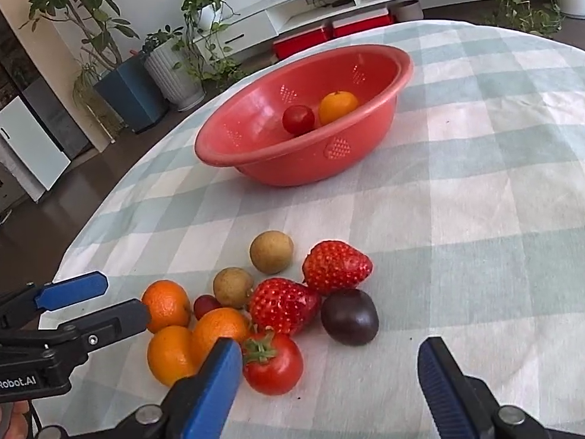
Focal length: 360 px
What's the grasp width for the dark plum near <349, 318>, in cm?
About 2.7 cm, judging by the image.
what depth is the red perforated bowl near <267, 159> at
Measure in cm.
The depth is 22.7 cm.
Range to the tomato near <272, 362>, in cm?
The tomato near <272, 362> sits about 16.3 cm away.
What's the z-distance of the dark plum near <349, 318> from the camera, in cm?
Its depth is about 17.2 cm.
